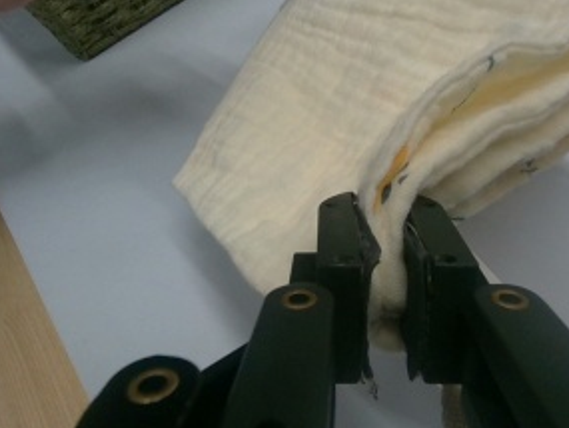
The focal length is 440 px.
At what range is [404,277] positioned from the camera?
8.9 cm

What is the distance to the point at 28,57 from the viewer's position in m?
0.388

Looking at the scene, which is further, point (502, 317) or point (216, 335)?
point (216, 335)

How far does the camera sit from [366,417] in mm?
149

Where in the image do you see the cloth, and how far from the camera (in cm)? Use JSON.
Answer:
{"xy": [366, 95], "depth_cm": 14.7}

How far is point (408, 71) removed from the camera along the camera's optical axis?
0.449ft

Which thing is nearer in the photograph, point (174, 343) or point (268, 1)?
point (174, 343)

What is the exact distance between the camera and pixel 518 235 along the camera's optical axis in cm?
16.4

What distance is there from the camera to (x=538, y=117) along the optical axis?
10.3cm

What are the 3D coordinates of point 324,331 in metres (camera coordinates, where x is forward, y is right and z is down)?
(0.064, 0.006, 0.017)

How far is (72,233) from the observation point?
250 mm

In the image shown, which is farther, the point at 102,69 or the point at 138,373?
the point at 102,69

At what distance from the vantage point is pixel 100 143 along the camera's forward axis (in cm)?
29.0

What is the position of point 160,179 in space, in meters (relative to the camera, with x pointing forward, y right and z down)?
(0.254, -0.068, -0.020)

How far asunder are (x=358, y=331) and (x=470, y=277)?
0.022 metres

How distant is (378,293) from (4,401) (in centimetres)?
21.1

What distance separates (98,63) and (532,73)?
0.329 m

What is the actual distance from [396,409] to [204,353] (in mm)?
82
